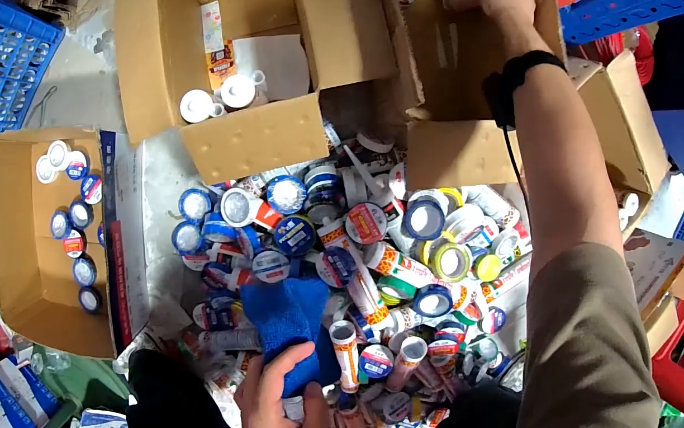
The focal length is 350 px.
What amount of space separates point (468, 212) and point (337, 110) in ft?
1.012

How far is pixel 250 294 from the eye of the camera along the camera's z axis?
356 mm

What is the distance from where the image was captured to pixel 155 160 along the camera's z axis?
64.9 cm

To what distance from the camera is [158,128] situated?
427 mm

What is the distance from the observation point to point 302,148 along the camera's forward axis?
18.62 inches

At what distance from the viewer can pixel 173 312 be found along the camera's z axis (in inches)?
27.19

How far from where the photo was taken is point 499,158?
1.570 ft

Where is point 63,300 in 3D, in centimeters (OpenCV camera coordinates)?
(-71.0, 22.6, 65.0)

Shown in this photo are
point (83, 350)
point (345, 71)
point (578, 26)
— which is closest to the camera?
point (345, 71)

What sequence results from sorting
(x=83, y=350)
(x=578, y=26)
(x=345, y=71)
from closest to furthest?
1. (x=345, y=71)
2. (x=578, y=26)
3. (x=83, y=350)

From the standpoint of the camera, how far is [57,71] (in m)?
0.573

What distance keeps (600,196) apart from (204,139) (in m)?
0.458

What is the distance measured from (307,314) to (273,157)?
23.7 cm

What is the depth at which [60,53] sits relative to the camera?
569 millimetres

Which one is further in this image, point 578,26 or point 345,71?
point 578,26

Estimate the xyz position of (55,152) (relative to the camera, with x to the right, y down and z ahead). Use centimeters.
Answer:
(-64.9, -14.2, 57.6)

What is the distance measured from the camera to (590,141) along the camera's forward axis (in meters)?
0.232

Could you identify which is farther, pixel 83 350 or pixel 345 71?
pixel 83 350

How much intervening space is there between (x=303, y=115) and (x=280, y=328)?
10.71 inches

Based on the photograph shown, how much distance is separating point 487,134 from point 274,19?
0.461 meters

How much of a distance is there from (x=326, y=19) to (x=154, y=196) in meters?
0.513

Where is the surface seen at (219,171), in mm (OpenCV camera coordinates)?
(-178, -62, 476)
